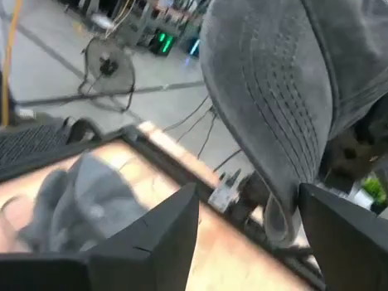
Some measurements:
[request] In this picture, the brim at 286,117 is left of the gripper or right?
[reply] Right.
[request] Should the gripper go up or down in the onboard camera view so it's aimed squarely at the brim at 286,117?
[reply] Up.
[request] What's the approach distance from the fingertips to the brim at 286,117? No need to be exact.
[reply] About 10 mm.
